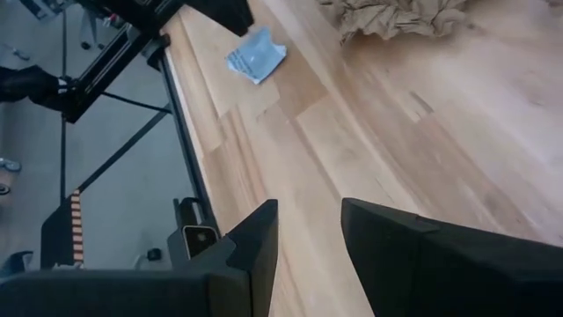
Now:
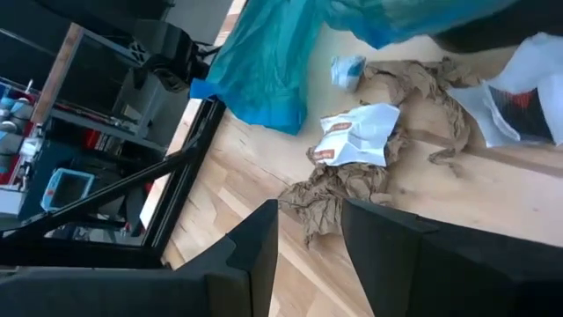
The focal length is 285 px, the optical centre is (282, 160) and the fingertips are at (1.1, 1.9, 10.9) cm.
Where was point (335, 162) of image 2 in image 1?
out of view
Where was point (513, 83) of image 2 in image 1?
out of view
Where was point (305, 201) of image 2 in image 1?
[359, 3]
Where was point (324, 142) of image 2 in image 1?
out of view
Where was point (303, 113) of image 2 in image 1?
out of view
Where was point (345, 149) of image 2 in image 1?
out of view
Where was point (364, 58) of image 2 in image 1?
out of view
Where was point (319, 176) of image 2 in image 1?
out of view
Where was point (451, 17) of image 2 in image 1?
out of view
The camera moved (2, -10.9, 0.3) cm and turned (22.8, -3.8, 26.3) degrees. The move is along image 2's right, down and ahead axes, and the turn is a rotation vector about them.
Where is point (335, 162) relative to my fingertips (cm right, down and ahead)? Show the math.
Same point in image 1: out of view, so can't triangulate
Depth ≈ 28.2 cm
Right of the camera = (x − centre x) × depth / focal length = (335 − 282) × 28.2 / 285 = 5.2 cm
Down from the camera = (y − centre y) × depth / focal length = (162 − 160) × 28.2 / 285 = 0.2 cm
Offset = (right, down, depth) − fingertips = (5.2, 0.2, 28.2) − (1.1, 1.9, 10.9) = (4.1, -1.7, 17.3) cm
Between the fingers? no
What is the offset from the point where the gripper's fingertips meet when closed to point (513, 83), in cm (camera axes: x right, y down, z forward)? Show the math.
Same point in image 1: out of view, so can't triangulate
Depth ≈ 22.3 cm
Right of the camera ≈ 18.3 cm
Down from the camera ≈ -6.1 cm
Offset = (right, down, depth) − fingertips = (18.3, -6.1, 22.3) − (1.1, 1.9, 10.9) = (17.2, -8.0, 11.4) cm
Between the fingers? no
